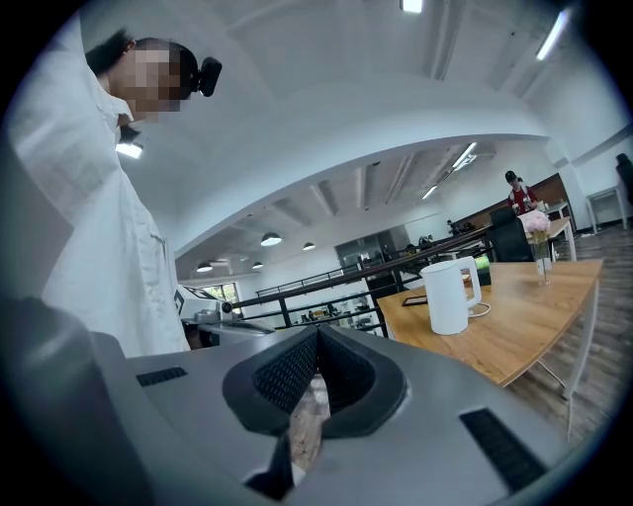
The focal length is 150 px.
Give the depth of the spot at x=284, y=218 relative to the camera. Answer in meters. Round it.
~5.3 m
How far away from the viewer does the spot at x=253, y=294 sit? Answer in meters. Round it.
~6.7 m
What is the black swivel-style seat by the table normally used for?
Sitting at a desk
Which has the lower depth value, the spot at x=432, y=210 or the spot at x=355, y=133?
the spot at x=355, y=133
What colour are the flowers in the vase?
The flowers are pale pink.
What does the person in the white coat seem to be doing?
Operating or guiding a gripper near a table
how much farther is the spot at x=427, y=325 compared to the kettle at x=448, y=295
Answer in meters. Round it.
~0.1 m
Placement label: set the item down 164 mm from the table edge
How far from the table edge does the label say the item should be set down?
The label says 164 mm from the table edge.
